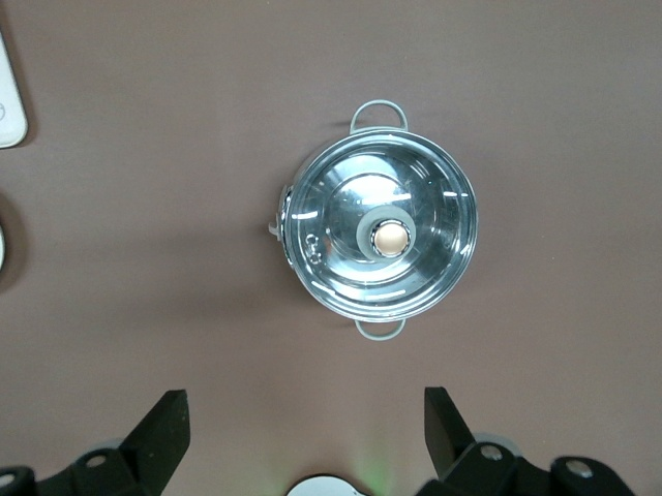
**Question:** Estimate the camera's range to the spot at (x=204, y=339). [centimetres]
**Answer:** approximately 64.8 centimetres

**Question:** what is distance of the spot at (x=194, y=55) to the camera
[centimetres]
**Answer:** approximately 55.9 centimetres

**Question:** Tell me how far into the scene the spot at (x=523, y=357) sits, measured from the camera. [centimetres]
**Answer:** approximately 69.2 centimetres

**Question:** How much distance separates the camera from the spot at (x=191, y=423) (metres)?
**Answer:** approximately 0.676 metres

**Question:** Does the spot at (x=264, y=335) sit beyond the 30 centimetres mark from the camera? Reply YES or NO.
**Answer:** YES

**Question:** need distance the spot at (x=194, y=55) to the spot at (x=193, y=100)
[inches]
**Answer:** approximately 2.4 inches

